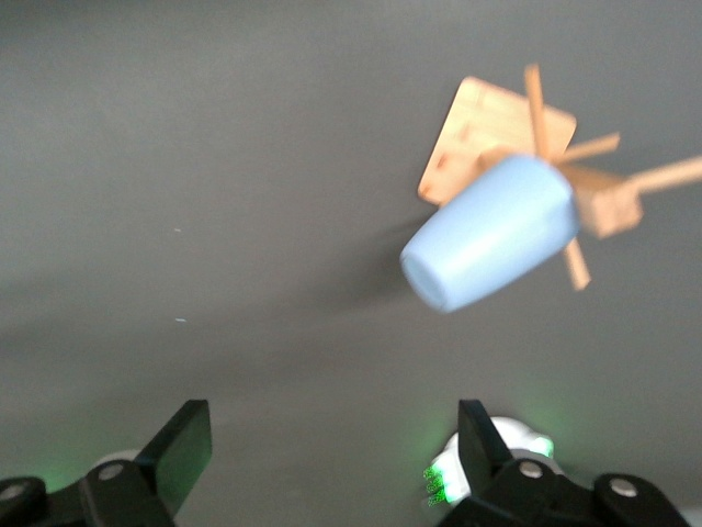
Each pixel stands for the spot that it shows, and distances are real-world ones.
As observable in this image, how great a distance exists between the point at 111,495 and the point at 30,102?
2.296 ft

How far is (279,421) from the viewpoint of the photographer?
0.737 m

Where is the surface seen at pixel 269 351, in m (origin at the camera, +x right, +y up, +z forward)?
(-0.139, -0.142, 0.694)

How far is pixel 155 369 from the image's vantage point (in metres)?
0.723

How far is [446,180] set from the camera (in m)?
0.574

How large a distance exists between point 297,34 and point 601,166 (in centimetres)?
43.4

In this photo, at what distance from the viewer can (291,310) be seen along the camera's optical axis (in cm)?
66.6

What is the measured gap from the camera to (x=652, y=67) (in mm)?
520

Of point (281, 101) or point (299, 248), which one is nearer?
point (281, 101)

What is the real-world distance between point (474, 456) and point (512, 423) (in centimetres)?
62.6

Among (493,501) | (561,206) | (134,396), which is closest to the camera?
(493,501)

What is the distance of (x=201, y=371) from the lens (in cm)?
71.7

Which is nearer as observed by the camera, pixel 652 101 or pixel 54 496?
pixel 54 496

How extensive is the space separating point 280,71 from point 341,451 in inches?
24.39

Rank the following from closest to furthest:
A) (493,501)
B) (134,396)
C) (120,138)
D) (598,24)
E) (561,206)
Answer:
(493,501)
(561,206)
(598,24)
(120,138)
(134,396)

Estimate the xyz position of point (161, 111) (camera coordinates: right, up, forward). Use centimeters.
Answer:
(-26.7, 21.3, 58.4)

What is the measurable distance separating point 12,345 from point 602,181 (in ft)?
2.968

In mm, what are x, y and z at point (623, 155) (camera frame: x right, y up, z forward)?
(355, 145, 555)

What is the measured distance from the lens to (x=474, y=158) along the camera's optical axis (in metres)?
0.562

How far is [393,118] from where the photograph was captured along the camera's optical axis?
1.848ft

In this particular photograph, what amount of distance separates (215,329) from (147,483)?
60.4 centimetres

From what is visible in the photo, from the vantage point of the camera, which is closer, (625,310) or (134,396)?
(625,310)

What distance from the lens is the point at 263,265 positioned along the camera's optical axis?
0.646m
